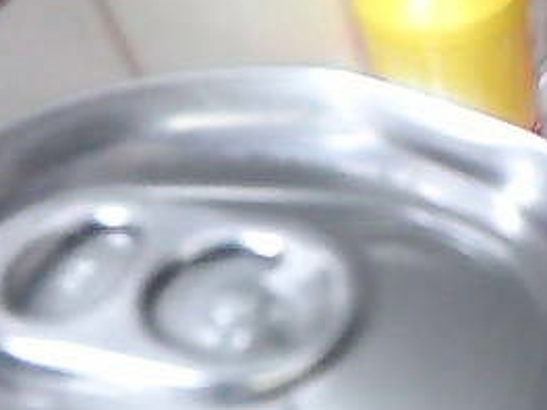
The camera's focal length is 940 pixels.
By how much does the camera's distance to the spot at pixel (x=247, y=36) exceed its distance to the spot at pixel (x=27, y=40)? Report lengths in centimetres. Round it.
5
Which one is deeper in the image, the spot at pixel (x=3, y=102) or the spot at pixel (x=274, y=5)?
spot at pixel (x=274, y=5)
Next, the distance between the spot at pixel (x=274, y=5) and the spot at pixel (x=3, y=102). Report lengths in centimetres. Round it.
9
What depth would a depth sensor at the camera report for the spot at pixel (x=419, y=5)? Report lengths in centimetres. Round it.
30
